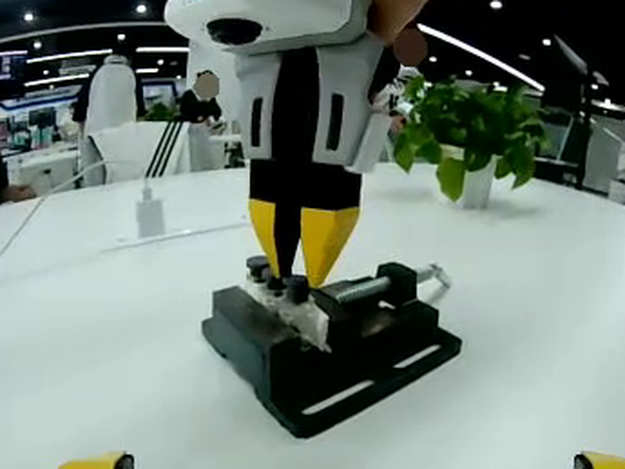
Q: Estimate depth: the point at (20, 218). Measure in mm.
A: 657 mm
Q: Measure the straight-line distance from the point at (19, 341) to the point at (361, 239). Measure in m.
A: 0.424 m
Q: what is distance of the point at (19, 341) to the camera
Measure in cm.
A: 24.4 cm
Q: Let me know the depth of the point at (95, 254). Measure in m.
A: 0.444 m
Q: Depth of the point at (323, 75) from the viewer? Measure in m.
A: 0.166 m
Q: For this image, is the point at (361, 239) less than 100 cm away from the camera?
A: yes
